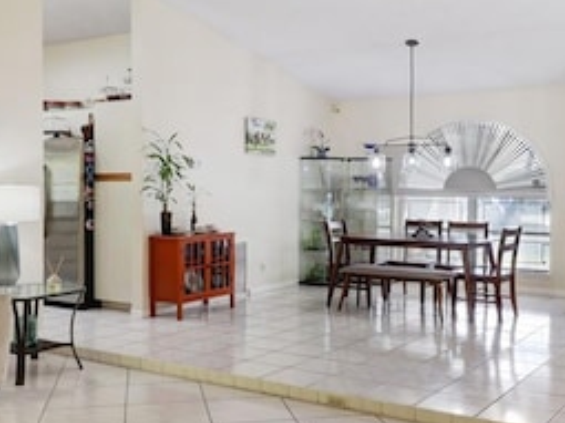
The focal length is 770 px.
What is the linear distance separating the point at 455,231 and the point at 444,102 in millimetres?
1634

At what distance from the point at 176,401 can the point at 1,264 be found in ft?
5.31

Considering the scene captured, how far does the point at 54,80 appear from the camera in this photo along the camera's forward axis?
28.1 ft

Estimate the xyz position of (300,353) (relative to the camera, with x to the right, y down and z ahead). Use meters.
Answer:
(0.13, 1.01, 5.39)

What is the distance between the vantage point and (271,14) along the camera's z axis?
7.64 meters

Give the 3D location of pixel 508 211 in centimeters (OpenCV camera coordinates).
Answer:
(279, 2, 950)

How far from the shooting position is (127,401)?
172 inches

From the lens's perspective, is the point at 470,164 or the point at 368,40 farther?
the point at 470,164

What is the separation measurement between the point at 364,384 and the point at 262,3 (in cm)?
415

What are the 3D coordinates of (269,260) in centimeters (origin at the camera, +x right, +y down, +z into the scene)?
(-16, 60, 918)

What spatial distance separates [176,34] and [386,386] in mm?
4516

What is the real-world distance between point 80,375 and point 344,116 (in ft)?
21.1

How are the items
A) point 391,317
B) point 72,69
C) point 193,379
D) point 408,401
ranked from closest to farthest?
1. point 408,401
2. point 193,379
3. point 391,317
4. point 72,69

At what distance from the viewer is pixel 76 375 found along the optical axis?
505 centimetres

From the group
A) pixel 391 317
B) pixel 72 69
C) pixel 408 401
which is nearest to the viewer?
pixel 408 401

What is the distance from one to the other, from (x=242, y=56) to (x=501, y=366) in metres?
5.00

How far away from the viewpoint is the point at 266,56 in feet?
29.7

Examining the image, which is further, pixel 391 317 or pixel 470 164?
pixel 470 164

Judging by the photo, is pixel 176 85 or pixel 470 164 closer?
pixel 176 85

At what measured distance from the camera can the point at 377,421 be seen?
3946 mm

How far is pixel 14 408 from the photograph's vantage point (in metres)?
4.26

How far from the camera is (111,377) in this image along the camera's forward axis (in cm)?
500

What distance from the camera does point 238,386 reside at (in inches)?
184
